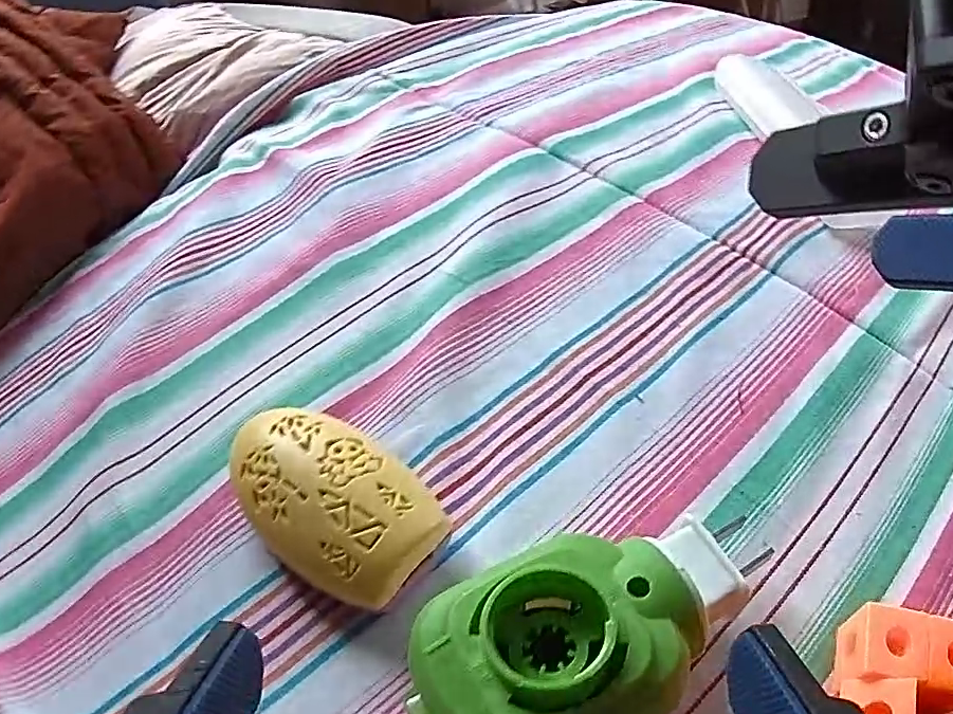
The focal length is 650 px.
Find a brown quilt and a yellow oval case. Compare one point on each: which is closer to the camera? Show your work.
Brown quilt: at (7, 159), depth: about 26.3 cm
Yellow oval case: at (336, 508), depth: about 16.7 cm
Compare the depths: 16.7 < 26.3
Closer to the camera: yellow oval case
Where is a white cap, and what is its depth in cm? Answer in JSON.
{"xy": [689, 546], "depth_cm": 15.2}
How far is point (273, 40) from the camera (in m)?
0.416
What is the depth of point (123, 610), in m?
0.177
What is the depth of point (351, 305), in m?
0.250
